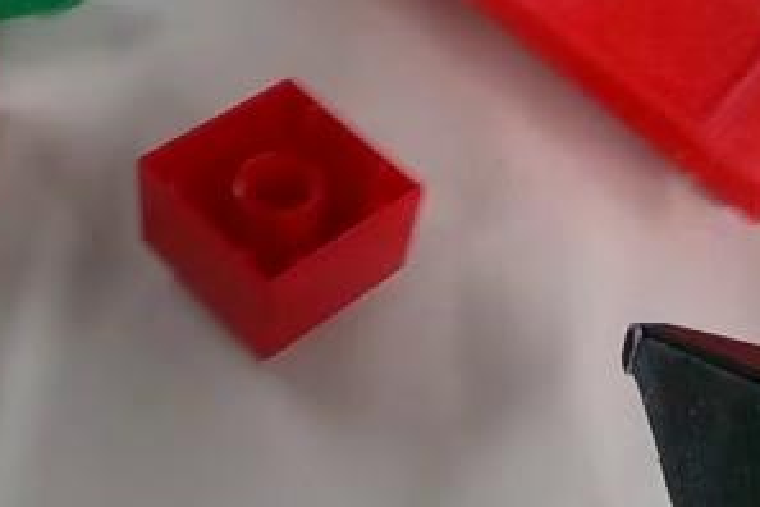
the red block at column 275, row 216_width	4 centimeters
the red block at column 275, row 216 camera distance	15 centimeters
